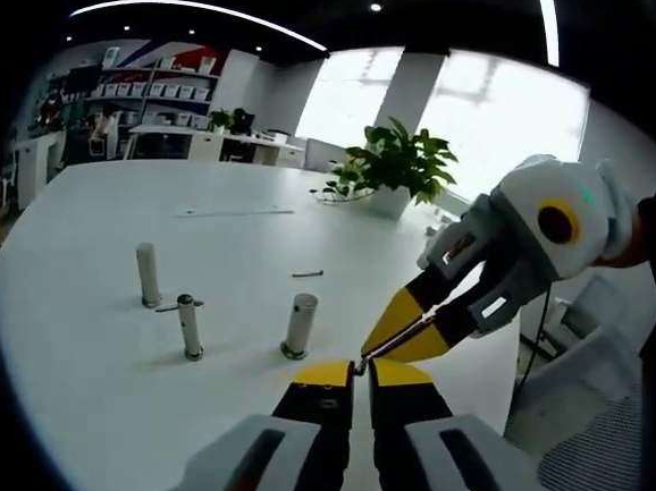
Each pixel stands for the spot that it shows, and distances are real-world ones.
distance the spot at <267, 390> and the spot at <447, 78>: About 313 centimetres, straight-line.
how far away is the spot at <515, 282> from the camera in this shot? Estimated at 12 centimetres.
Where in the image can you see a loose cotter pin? <307, 273>
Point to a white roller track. This image doesn't seem to have a white roller track in it.
